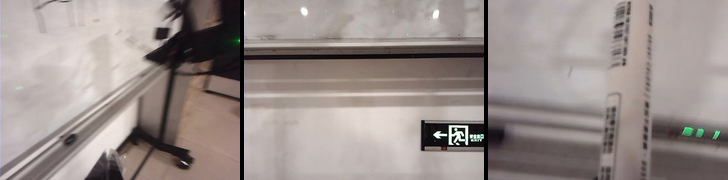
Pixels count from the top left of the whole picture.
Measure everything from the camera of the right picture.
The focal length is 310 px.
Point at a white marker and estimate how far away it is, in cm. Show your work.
Pixel: (628, 82)
Opposite edges: (608, 84), (651, 86)
Apparent size = sqrt((651 - 608)**2 + (86 - 84)**2) = 43 px
Real size ~ 1.3 cm
Distance from the camera = focal length * real size / apparent size = 310 * 1.3 / 43 = 9.4 cm
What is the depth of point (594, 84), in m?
0.299
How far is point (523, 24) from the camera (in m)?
0.246
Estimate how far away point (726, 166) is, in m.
0.347
